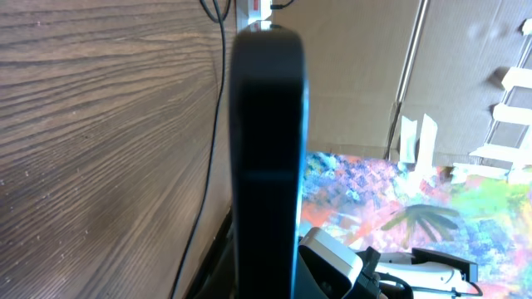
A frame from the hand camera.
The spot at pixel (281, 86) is 6.2in above the tabletop.
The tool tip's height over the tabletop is 5.9in.
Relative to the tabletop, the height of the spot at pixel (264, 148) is 6.1in.
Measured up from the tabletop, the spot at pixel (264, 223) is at 6.1in.
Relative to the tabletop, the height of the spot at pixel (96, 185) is 0.0in.
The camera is 6.4in above the tabletop.
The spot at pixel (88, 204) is 0.0in above the tabletop.
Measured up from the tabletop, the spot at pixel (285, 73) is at 6.2in.
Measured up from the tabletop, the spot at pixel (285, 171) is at 6.2in.
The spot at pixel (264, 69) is 6.0in above the tabletop.
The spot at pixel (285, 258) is 6.3in above the tabletop.
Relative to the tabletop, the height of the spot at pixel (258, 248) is 6.1in.
